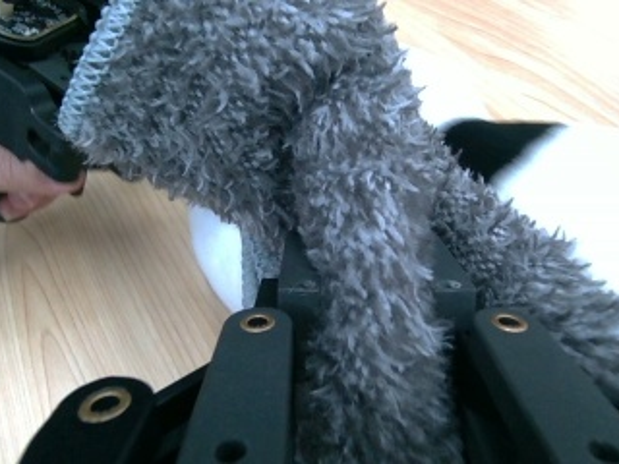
What distance separates pixel [33, 242] from the plush at pixel [614, 203]?
Options: 133 inches | 14 inches | 29 inches | 62 inches
14 inches
Pixel [436, 347] — depth?
Options: 3 inches | 1 inch | 2 inches
3 inches
Length of the straight line joining the cloth at pixel [351, 174] and pixel [126, 190]?
Options: 9 inches | 17 inches
9 inches
From the viewpoint of this shot, is pixel [33, 242] under 6.2 inches away?
Options: No | Yes
No
the cloth at pixel [351, 174] or the plush at pixel [614, 203] nearer to camera
Options: the cloth | the plush
the cloth
which one closer to camera, pixel [178, 294] or pixel [440, 331]?
Options: pixel [440, 331] | pixel [178, 294]
pixel [440, 331]
Tell which is farther away: pixel [126, 190] or pixel [525, 240].
Options: pixel [525, 240] | pixel [126, 190]
pixel [126, 190]
